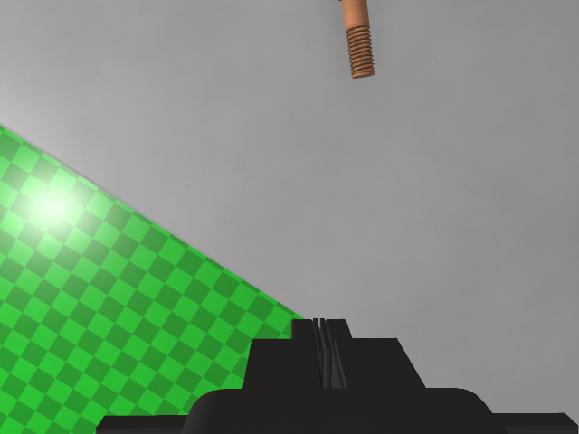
fingertips to the bolt (centimeters; positive means right and up and forward) ... [2.4, 11.8, 8.8]
distance, fingertips to the spot at (180,70) (centimeters) ... 16.1
the spot at (290,297) sideways distance from gripper (centimeters; use signs: + is right) ... -0.8
Euclidean distance to the spot at (484,143) from fingertips (centimeters) ... 15.2
remaining stroke from the fingertips to the spot at (290,297) (centimeters) ... 10.0
